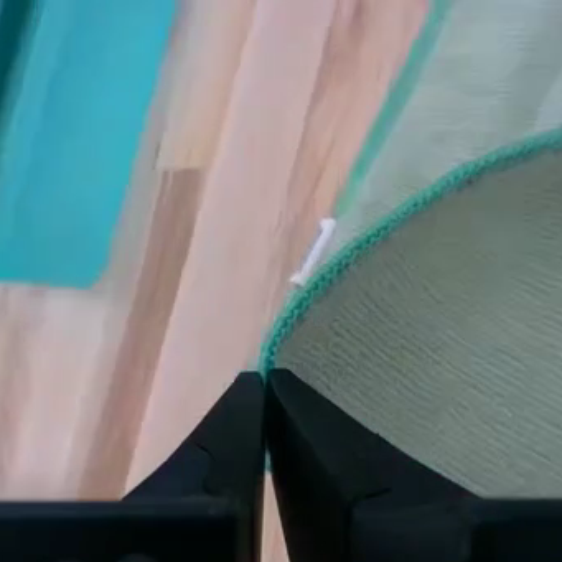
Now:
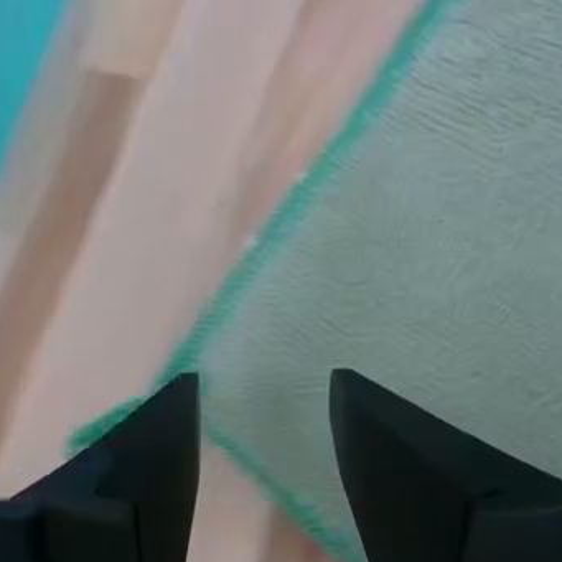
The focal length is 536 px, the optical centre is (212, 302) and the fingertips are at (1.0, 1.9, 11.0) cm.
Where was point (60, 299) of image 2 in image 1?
[161, 351]
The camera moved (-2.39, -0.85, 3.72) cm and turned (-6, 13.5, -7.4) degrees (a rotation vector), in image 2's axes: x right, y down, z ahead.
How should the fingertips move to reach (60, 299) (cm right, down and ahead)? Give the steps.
Match in image 1: (161, 351)
Lens distortion: small
Without the rotation = (161, 351) rotated by (6, -13.5, 7.4) degrees = (26, 280)
Shift in x = 26 - 60 = -34 px
Pixels from centre = 26 - 212 = -186 px
Depth = (focal length * move right - pixels from centre * move ahead) / shift = (536 * (-2.39) - (-186) * 3.72) / (-34) = (-1281.04 - (-691.92)) / (-34) = -589.12 / (-34) = 17.3 cm
Right of the camera = (x - centre x) * depth / focal length = (60 - 212) * 17.3 / 536 = -4.9 cm
Down from the camera = (y - centre y) * depth / focal length = (299 - 302) * 17.3 / 536 = -0.1 cm
Offset = (right, down, depth) - fingertips = (-4.9, -0.1, 17.3) - (1.0, 1.9, 11.0) = (-5.9, -2.0, 6.3) cm
Would closing now pinch that exact spot? no
